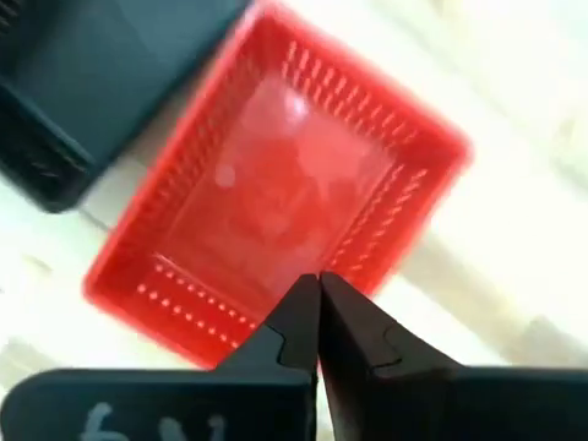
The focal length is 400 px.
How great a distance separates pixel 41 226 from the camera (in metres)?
0.221

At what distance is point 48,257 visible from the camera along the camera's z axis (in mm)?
225

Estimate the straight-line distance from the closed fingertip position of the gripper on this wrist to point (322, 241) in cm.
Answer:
12.4

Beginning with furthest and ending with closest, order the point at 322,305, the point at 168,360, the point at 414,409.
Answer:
the point at 168,360 > the point at 322,305 > the point at 414,409

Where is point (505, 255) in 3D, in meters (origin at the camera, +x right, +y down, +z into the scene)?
(0.134, 0.022, 0.256)

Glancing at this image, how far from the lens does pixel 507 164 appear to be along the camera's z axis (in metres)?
0.245

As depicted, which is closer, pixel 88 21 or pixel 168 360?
pixel 88 21

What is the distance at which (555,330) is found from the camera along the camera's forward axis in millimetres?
270

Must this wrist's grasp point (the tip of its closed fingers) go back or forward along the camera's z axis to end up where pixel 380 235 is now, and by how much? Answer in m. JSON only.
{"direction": "forward", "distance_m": 0.094}

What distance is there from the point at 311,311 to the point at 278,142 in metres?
0.155

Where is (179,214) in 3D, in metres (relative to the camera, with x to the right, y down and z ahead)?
(-0.064, -0.003, 0.218)

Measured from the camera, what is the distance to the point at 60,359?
237 millimetres

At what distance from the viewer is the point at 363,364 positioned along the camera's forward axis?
6.5 cm

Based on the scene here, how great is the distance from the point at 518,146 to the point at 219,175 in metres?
0.179

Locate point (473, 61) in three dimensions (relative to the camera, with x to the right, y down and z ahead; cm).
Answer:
(10.2, -9.1, 23.1)

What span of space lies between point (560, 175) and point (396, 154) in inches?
4.30

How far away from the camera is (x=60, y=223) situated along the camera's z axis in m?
0.222

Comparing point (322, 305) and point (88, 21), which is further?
point (88, 21)

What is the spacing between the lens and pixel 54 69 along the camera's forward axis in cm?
20.6

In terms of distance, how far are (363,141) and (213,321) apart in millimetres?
130

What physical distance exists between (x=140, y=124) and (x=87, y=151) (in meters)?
0.033

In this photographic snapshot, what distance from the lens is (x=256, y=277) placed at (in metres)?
0.232

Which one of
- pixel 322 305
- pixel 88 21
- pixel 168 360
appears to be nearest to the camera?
pixel 322 305

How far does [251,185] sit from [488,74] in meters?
0.151

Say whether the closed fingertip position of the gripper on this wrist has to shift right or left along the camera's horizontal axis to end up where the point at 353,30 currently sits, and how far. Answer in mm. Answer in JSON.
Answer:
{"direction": "right", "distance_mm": 27}

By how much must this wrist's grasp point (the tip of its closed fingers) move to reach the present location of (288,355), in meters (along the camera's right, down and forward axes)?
(-0.006, 0.002, -0.047)

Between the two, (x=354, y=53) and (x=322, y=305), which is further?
(x=354, y=53)
